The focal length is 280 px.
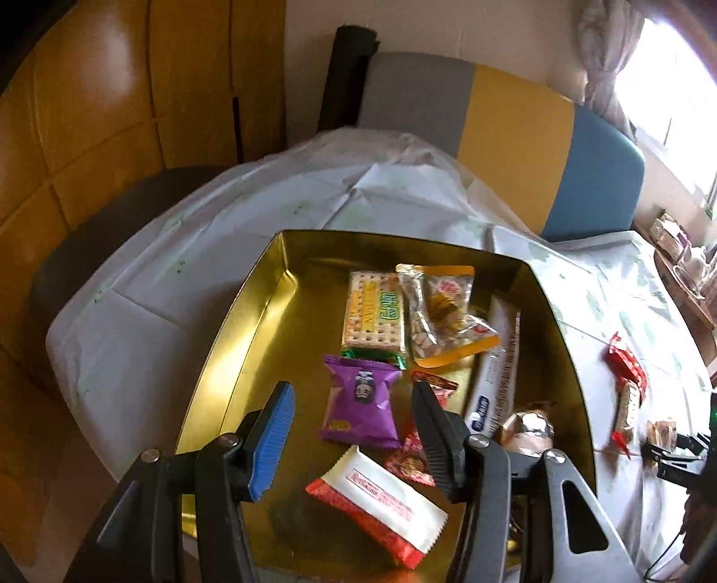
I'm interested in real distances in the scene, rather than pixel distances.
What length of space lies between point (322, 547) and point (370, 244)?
27.1 centimetres

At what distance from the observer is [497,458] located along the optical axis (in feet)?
0.206

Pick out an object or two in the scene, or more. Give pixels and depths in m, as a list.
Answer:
- cracker pack (374, 310): 0.234 m
- gold tin (252, 340): 0.240 m
- white-and-red packet (386, 498): 0.144 m
- purple packet (363, 407): 0.177 m
- orange nut bag (444, 315): 0.231 m

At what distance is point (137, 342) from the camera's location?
0.759ft

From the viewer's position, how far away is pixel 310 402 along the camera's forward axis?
0.676 feet

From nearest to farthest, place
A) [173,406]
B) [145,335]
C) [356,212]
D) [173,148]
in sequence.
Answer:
[173,406]
[145,335]
[356,212]
[173,148]

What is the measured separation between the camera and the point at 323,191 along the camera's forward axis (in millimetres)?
428

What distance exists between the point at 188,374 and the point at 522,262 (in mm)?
354

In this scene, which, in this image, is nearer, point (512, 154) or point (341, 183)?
point (341, 183)

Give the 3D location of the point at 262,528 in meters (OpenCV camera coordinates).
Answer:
(-0.061, 0.147, 0.139)

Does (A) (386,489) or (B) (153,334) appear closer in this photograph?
(A) (386,489)

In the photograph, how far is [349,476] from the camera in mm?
155

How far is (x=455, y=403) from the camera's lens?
20.3cm

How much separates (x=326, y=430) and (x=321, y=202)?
0.348 m

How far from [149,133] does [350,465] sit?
99.0 centimetres

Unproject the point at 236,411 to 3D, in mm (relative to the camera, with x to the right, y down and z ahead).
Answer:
(-92, 77, 196)

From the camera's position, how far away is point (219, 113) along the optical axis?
770 millimetres

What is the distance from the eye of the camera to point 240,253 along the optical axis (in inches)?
12.92
